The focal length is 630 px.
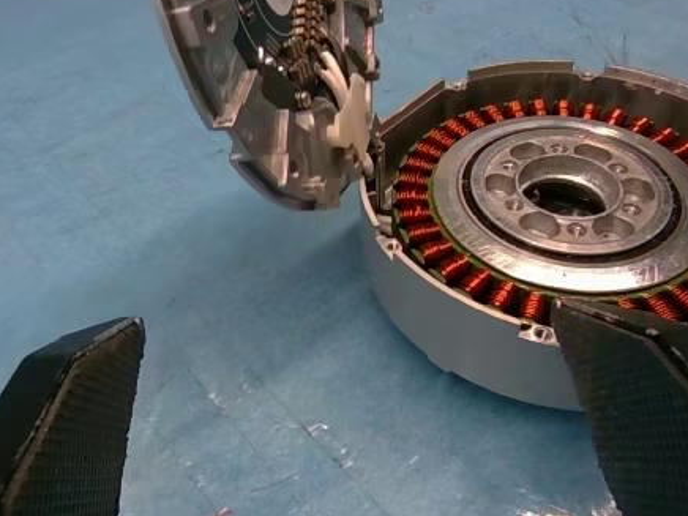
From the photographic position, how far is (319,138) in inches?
5.15

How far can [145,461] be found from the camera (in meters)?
0.135

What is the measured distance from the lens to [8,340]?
160 mm

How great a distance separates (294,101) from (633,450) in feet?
0.282

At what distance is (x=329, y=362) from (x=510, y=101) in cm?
9.0

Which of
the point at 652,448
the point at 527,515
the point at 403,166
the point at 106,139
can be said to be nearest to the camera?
the point at 652,448

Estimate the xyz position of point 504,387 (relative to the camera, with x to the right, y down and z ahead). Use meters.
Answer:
(0.033, 0.027, 0.135)

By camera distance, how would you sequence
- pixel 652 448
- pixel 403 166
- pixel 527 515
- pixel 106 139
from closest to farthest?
pixel 652 448 < pixel 527 515 < pixel 403 166 < pixel 106 139

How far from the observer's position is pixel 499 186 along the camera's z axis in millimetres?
155

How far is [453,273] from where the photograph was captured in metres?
0.138

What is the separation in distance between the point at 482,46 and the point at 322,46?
0.451 feet

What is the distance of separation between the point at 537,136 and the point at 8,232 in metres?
0.159

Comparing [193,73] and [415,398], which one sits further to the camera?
[415,398]

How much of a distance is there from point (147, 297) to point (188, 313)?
1.4 cm

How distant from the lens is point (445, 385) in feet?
0.489

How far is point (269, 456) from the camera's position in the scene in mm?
137

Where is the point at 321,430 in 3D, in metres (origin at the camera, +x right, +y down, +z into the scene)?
(-0.005, 0.039, 0.141)

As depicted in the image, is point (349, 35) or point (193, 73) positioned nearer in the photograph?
point (193, 73)

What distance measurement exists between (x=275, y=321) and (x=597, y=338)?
0.087m

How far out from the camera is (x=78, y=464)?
0.074 m

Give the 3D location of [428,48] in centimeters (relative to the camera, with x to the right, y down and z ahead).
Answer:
(3.4, -8.5, 25.5)

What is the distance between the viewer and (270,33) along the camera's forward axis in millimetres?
122
